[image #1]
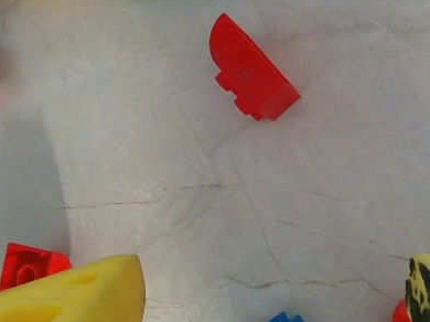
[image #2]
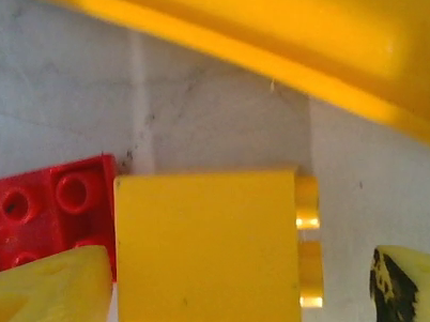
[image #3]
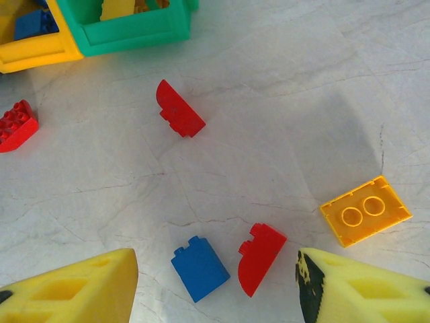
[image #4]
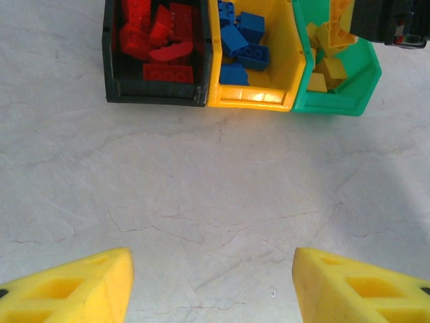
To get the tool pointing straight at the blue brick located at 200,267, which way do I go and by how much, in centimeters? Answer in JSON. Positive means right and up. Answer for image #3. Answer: {"right_cm": -1.1, "up_cm": -9.5}
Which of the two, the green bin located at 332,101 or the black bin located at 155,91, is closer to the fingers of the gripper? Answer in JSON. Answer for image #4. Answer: {"value": "black bin"}
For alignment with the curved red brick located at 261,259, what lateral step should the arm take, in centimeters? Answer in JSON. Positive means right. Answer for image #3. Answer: {"right_cm": 3.2}
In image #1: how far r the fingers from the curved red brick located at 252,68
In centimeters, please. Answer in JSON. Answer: {"value_cm": 11.8}
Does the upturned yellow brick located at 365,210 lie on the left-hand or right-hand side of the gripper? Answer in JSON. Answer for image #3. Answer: {"value": "right"}
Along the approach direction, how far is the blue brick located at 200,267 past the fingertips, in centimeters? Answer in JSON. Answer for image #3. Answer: {"value_cm": 8.3}
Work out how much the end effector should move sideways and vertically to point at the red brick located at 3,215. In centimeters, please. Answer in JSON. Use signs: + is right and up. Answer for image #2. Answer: {"right_cm": -6.0, "up_cm": 0.2}
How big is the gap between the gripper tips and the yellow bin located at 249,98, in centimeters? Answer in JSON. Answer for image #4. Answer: {"value_cm": 28.2}
